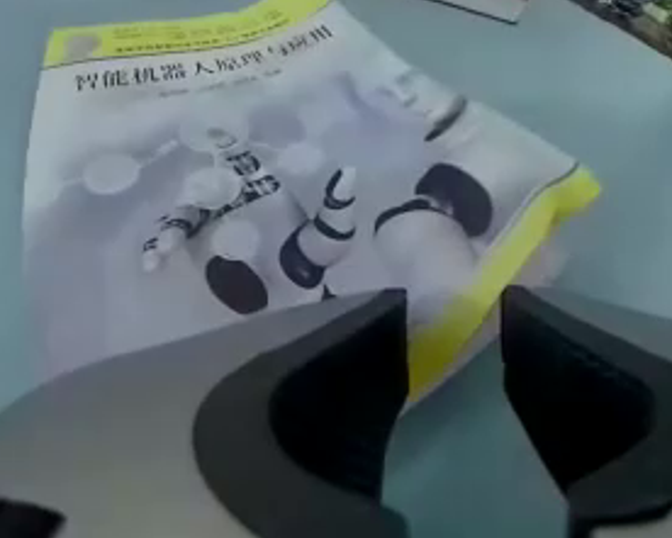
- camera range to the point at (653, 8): 101.5 cm
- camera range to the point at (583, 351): 6.8 cm
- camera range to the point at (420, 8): 36.6 cm
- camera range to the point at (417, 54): 28.5 cm
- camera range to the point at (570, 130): 24.8 cm
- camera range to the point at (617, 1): 82.9 cm
